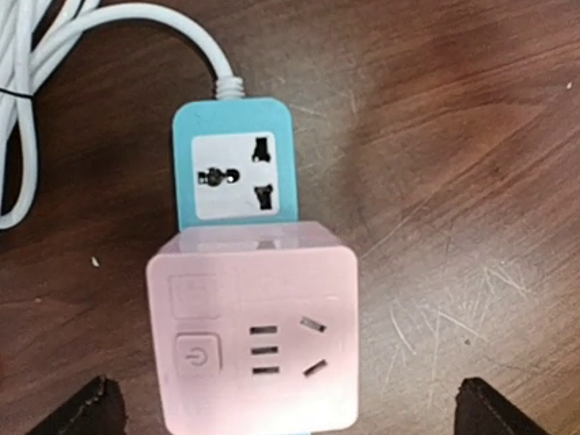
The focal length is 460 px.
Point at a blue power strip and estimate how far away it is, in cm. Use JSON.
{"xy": [265, 116], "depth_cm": 18.5}
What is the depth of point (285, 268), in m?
0.12
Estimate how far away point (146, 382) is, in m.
0.21
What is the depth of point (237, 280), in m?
0.12
